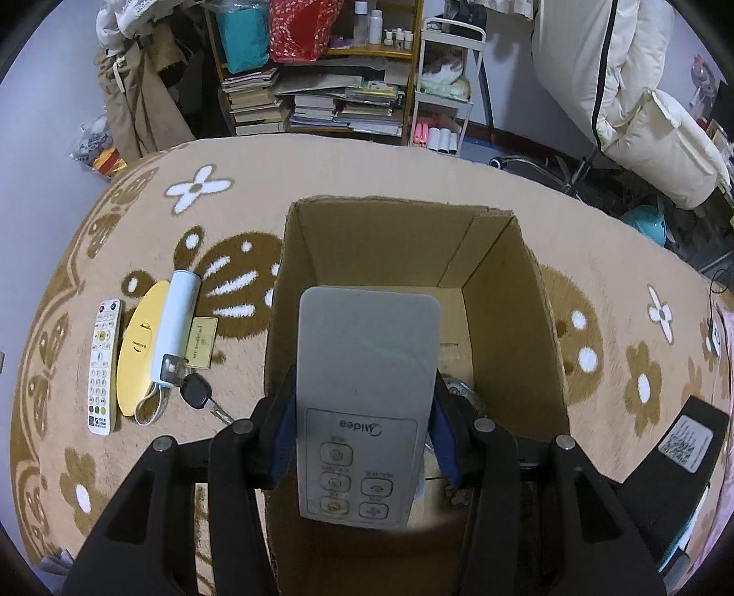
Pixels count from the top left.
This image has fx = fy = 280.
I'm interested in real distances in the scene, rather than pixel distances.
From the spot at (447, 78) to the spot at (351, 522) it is 106.4 centimeters.
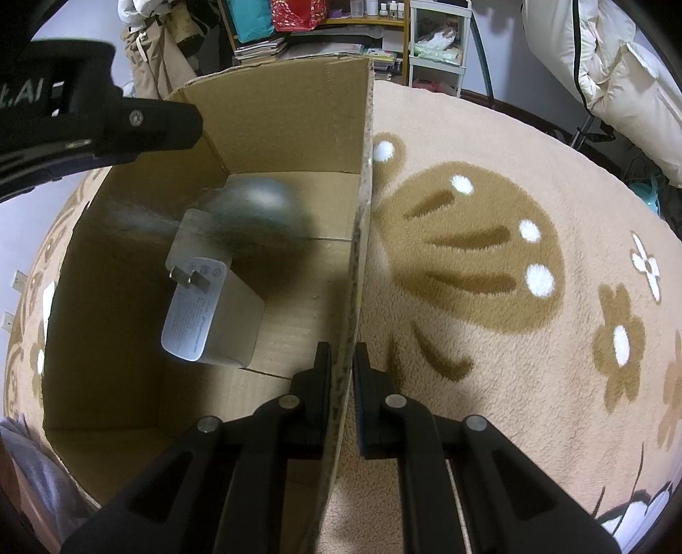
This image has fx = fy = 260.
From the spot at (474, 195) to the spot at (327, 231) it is 13.2 centimeters.
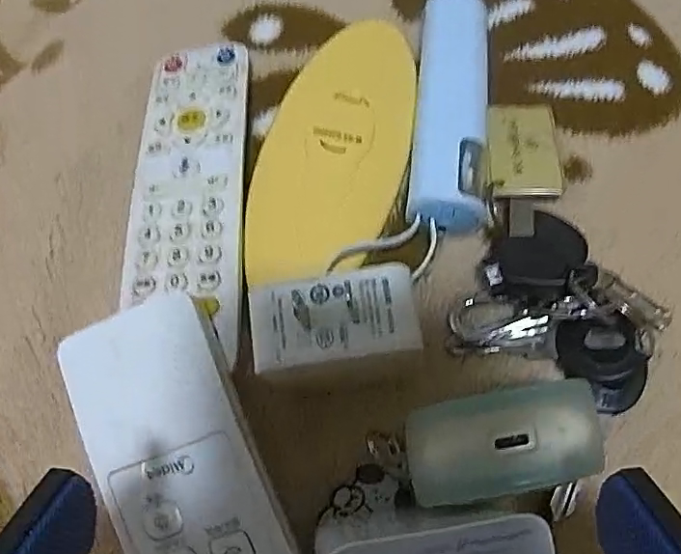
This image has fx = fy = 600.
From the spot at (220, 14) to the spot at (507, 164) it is 16.1 centimeters.
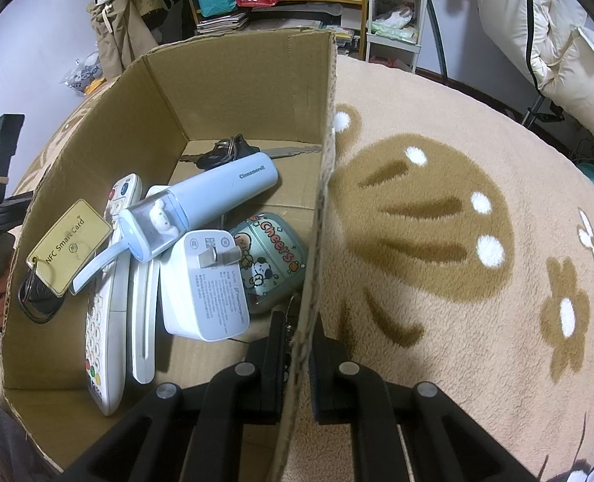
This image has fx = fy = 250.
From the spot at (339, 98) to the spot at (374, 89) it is 5.6 centimeters.
